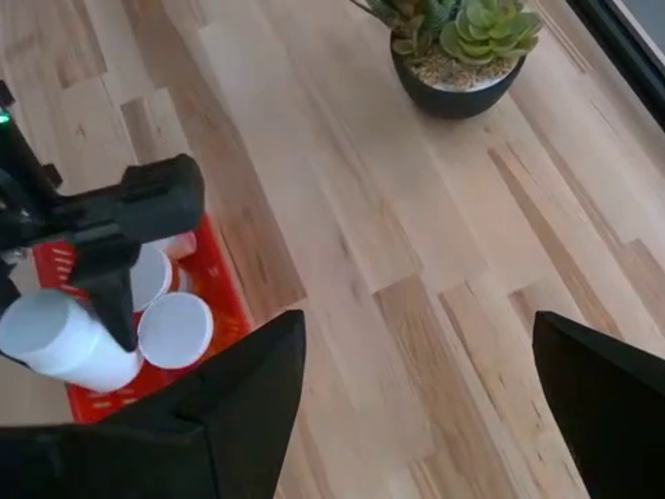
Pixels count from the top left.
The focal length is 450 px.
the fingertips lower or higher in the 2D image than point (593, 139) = lower
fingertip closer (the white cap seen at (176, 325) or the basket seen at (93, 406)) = white cap
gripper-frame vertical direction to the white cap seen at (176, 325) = down
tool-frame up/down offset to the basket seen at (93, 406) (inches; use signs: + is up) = -5
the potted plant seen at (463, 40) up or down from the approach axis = up
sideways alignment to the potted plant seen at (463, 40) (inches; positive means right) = +2
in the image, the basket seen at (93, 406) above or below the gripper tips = below
